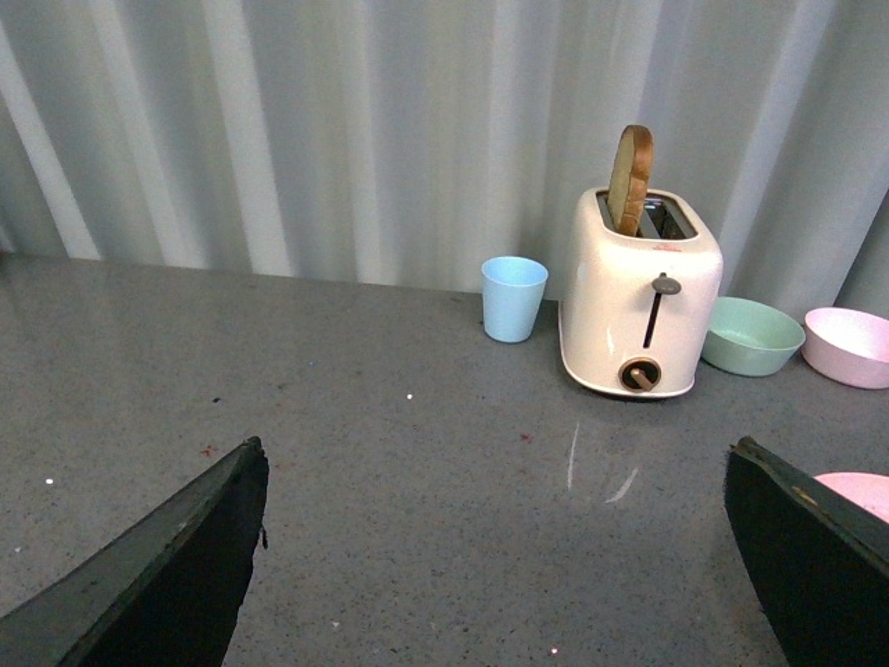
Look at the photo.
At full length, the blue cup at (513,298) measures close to 10.7 cm.
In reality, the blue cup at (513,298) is 6.7 cm wide.
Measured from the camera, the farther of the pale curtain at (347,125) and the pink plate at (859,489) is the pale curtain.
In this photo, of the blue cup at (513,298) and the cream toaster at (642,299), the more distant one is the blue cup.
